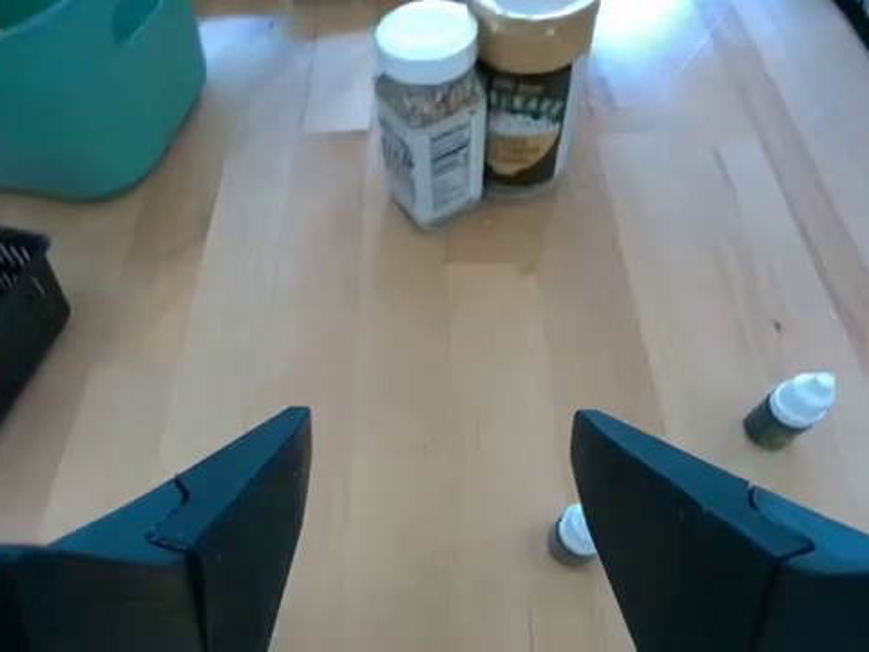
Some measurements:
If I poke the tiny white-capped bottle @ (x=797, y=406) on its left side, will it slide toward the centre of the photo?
no
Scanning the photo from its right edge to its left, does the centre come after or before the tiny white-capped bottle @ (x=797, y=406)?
after
